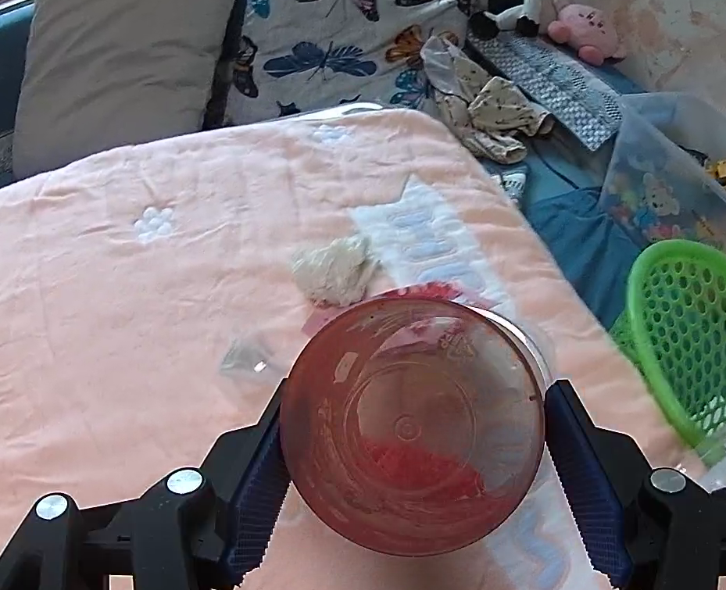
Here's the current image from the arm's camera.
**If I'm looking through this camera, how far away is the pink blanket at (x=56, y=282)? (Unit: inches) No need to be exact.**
Roughly 14 inches.

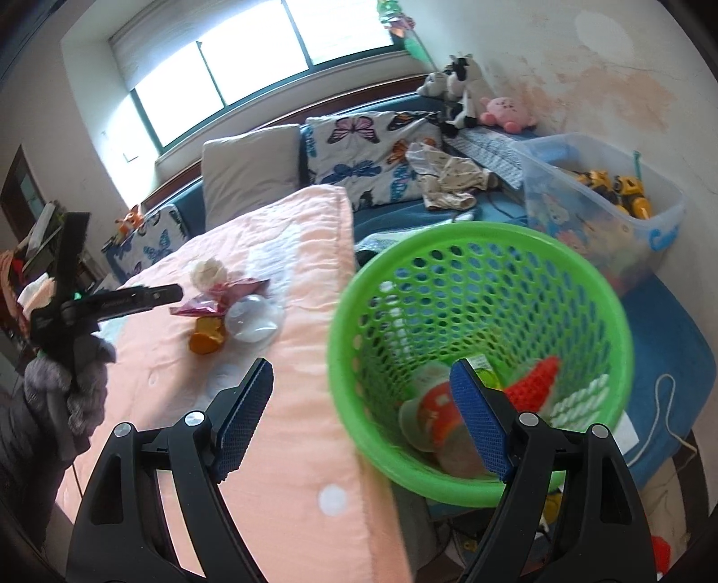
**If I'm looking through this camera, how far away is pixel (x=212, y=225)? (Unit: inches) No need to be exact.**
Roughly 45 inches.

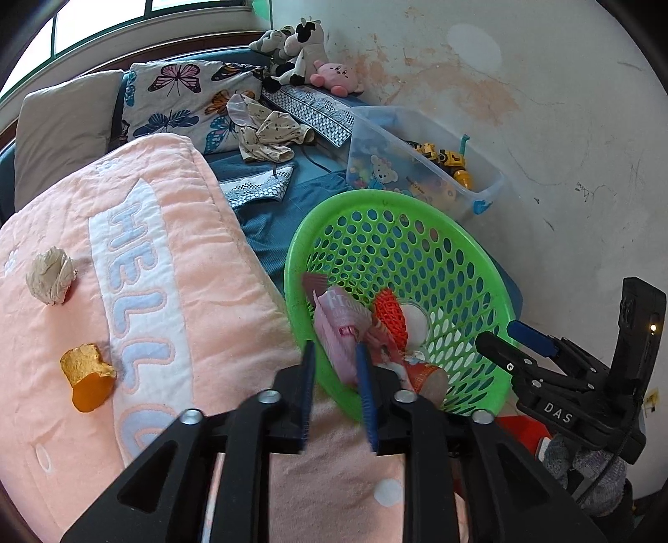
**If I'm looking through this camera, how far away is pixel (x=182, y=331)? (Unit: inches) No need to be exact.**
Roughly 7 inches.

